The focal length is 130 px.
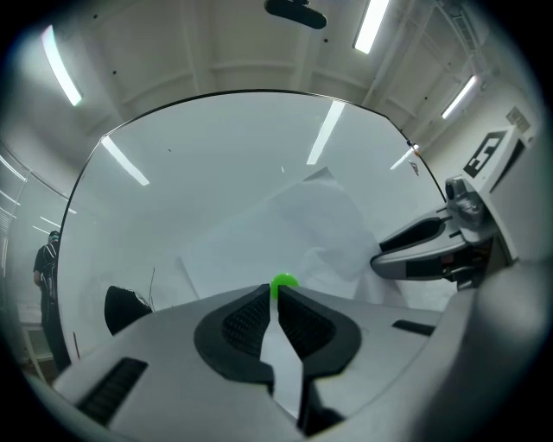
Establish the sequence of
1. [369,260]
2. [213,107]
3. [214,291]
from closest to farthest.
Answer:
[214,291]
[369,260]
[213,107]

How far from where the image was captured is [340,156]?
0.716 ft

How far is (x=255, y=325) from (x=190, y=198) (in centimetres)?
16.7

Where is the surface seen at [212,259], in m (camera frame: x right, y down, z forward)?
(-0.073, 0.044, 0.136)

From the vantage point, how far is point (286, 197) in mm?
172

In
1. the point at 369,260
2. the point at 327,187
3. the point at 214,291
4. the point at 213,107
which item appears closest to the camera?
the point at 214,291

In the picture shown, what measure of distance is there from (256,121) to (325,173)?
0.182m

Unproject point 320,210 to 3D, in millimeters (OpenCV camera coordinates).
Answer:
(60, -14, 170)

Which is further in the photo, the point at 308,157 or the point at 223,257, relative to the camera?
the point at 308,157

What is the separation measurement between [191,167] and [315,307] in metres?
0.235

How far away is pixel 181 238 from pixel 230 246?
0.209ft

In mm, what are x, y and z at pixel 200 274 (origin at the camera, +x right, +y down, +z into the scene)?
(-84, 61, 128)

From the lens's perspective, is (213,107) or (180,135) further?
(213,107)

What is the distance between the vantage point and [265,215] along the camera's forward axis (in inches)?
6.30

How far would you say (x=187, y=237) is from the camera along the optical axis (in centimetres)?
14.0

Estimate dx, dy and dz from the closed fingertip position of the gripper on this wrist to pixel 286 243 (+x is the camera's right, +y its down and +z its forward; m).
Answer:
(0.004, -0.027, 0.041)

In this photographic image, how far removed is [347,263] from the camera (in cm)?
14.4

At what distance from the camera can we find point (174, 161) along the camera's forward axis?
17.7 cm

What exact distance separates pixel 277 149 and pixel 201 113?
0.756 feet

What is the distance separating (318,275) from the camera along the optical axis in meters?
0.139

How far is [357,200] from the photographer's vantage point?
18.5 cm

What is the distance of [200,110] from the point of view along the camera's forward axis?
0.786 feet

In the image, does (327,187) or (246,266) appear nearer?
(246,266)

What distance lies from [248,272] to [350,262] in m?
0.123

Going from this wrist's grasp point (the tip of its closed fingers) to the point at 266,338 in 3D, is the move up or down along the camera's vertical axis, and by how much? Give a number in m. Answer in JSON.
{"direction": "down", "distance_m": 0.074}

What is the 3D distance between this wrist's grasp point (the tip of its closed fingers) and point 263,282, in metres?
0.035

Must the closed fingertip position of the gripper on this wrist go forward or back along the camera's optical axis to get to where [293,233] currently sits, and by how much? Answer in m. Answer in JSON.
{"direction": "forward", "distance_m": 0.045}
